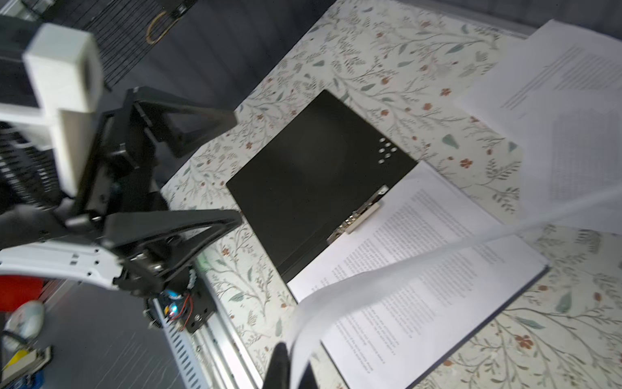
1. Depth of the surface at (498, 293) from the viewer? Answer in a sentence.
The z-distance from the camera to the surface at (498, 293) is 37.7 centimeters.
2. Work out how far the surface at (327, 183) is from the camera's viewpoint. Answer in a sentence.
From the lens, the surface at (327, 183) is about 52.9 centimeters away.
3. What's the length of the vector from the surface at (173, 344) to the surface at (327, 183)? Answer in a sentence.
In the real scene, the surface at (173, 344) and the surface at (327, 183) are separated by 41.5 centimeters, point to point.
